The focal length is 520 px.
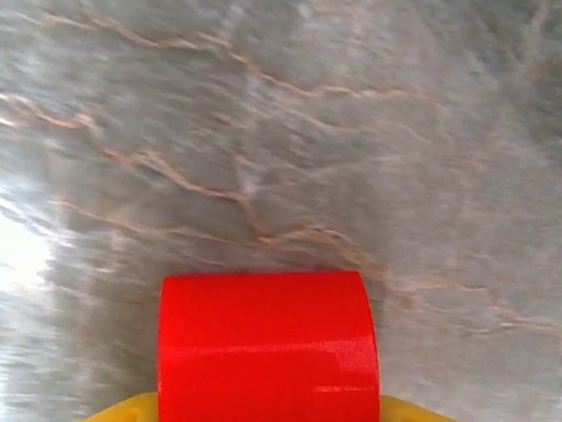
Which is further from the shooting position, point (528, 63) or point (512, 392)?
point (512, 392)

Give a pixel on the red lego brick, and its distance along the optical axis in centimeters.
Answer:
(267,372), 7.0 centimeters

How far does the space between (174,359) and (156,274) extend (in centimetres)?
2.0

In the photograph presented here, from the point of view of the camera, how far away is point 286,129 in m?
0.079

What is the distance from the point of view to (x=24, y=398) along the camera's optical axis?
8.8cm

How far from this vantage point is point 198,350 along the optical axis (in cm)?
6.9

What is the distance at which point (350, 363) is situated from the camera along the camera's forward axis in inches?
2.84

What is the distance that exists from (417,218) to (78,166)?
55 millimetres

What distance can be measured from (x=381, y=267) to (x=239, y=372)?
0.109 ft

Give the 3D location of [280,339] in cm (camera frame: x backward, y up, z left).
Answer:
(-7.2, -1.8, 0.0)

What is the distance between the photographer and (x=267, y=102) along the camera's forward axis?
0.254 ft

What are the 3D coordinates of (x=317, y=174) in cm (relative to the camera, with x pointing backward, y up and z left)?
(-8.3, 0.6, -0.6)

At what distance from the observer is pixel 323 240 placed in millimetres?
87

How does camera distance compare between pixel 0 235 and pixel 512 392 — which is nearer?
pixel 0 235

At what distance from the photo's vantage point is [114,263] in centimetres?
8.2

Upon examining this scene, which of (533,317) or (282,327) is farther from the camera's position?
(533,317)

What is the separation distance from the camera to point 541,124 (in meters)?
0.086

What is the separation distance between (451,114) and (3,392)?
0.089 meters
